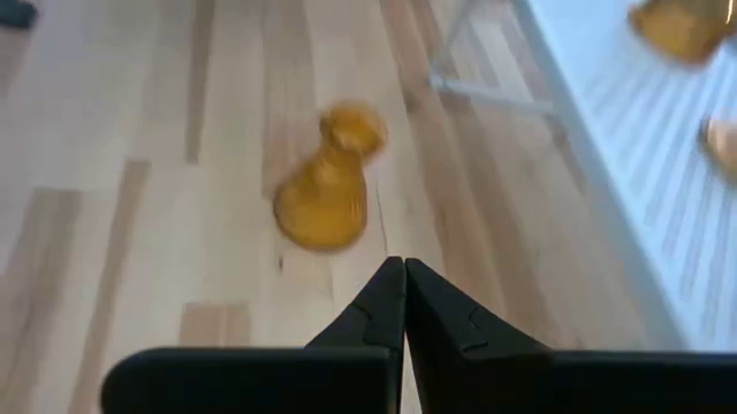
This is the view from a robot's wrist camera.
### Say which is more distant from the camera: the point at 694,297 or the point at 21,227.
the point at 21,227

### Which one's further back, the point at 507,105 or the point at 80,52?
the point at 507,105

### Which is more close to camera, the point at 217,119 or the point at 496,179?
the point at 217,119

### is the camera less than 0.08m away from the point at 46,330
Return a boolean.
false

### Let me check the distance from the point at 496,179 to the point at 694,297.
0.210m

